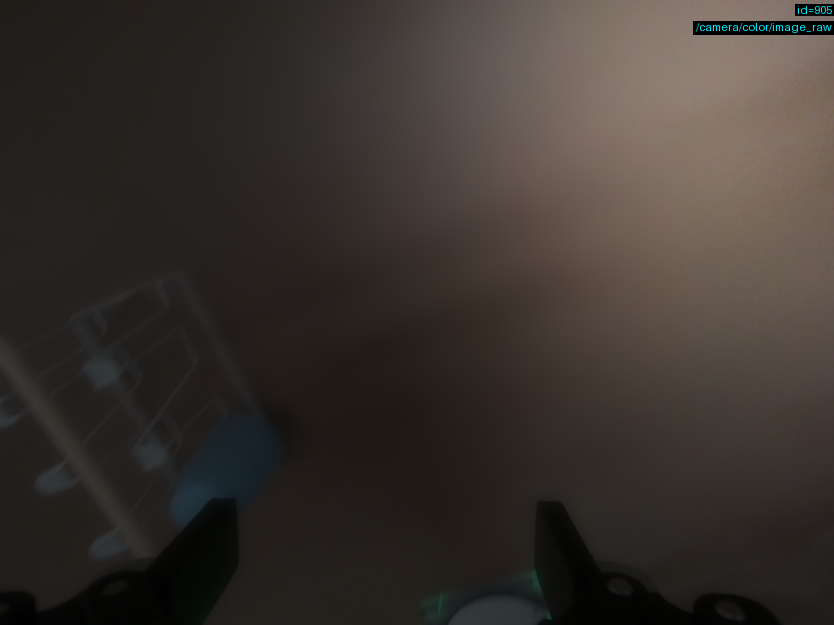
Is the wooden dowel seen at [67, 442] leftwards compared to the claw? Yes.
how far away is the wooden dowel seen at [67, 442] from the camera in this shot 0.392 metres.
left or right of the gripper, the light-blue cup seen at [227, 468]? Left.
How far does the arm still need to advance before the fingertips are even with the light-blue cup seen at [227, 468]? 0.300 metres.
